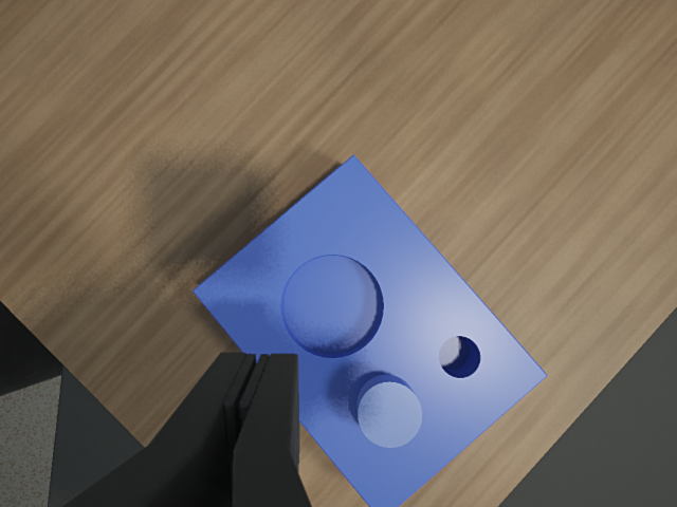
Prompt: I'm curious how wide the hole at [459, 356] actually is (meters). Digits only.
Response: 0.014

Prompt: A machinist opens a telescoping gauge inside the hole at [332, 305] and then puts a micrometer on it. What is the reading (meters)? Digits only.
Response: 0.035

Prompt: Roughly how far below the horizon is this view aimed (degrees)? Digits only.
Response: 86

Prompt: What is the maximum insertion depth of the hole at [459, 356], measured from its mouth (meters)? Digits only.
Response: 0.012

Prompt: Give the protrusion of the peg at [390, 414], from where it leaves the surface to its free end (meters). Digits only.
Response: 0.009

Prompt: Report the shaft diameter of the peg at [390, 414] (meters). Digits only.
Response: 0.020

